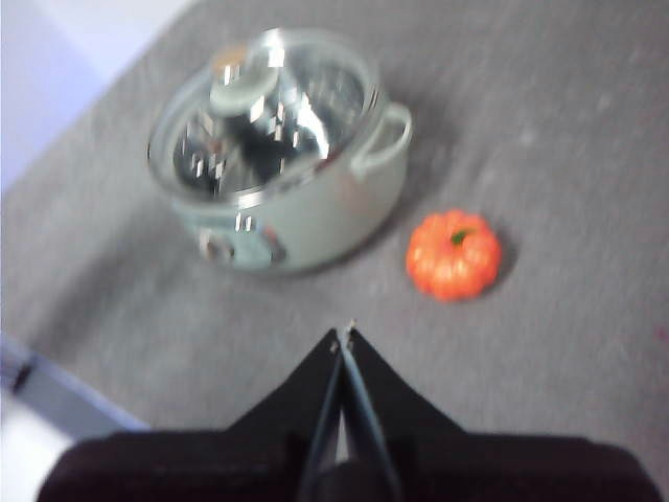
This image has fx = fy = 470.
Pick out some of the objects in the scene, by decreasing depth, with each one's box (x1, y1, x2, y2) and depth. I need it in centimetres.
pot with glass lid: [148, 29, 412, 272]; 56.7 cm
orange pumpkin: [406, 209, 502, 301]; 40.2 cm

